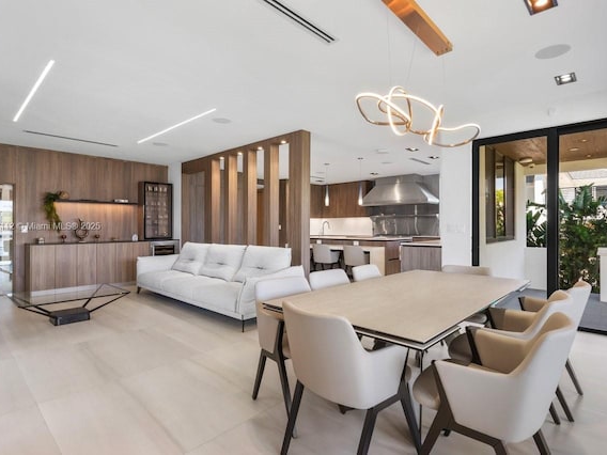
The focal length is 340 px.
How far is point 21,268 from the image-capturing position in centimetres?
631

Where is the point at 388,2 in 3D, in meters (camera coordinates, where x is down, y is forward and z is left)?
(-1.34, 2.04, -0.51)

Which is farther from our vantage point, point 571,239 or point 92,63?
point 571,239

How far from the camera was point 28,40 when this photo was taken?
9.01ft

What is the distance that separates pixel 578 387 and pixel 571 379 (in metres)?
0.19

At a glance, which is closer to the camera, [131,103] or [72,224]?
[131,103]

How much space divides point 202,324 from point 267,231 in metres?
1.92

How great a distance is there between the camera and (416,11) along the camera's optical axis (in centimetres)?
209

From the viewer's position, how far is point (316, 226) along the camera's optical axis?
1152 centimetres

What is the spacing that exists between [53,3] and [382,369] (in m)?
3.02

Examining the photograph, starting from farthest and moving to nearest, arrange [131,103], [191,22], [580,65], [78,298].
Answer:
[78,298], [131,103], [580,65], [191,22]

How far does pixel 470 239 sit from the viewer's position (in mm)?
4652

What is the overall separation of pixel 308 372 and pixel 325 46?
2.42m

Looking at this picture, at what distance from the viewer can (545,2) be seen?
7.13ft

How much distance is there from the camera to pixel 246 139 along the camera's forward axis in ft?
18.8

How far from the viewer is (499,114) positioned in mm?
4343

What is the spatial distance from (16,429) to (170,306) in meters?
3.09

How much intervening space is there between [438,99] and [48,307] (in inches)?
234

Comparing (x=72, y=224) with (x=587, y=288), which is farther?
(x=72, y=224)

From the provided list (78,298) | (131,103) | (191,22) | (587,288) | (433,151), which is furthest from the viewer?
(433,151)

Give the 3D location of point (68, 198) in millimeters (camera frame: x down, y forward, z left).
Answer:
(-570, 6769, 4545)

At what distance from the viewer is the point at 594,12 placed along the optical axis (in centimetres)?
229

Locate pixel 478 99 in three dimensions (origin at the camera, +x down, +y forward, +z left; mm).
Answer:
(-1451, 3876, -1989)
